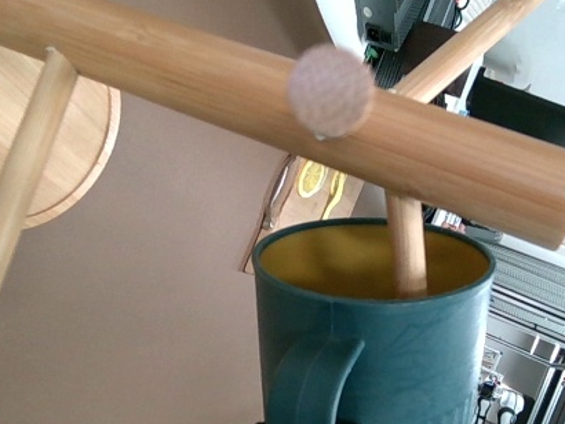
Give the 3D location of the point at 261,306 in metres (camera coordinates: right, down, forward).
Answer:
(-0.006, 0.028, 0.159)

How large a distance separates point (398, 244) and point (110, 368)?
16.68 inches

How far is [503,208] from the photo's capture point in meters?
0.12

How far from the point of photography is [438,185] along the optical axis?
0.419 feet

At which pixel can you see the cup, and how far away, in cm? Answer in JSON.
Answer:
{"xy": [418, 355], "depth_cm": 13.6}

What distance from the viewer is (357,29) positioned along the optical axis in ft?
2.48

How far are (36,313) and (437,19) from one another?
743mm

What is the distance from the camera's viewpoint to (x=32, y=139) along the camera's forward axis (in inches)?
6.30

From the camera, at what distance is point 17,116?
326 millimetres

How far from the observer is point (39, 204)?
36.2 cm

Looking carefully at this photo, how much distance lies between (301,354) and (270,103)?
0.07m

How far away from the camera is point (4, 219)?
15.1cm

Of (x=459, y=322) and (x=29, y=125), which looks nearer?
(x=459, y=322)

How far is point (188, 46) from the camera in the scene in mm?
154

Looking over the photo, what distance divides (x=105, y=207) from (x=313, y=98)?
331 mm

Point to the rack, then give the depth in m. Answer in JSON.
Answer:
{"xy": [171, 53], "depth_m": 0.155}

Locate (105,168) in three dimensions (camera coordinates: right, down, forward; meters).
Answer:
(-0.129, -0.031, 0.410)

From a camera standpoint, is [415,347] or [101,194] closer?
[415,347]

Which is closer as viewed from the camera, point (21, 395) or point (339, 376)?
point (339, 376)
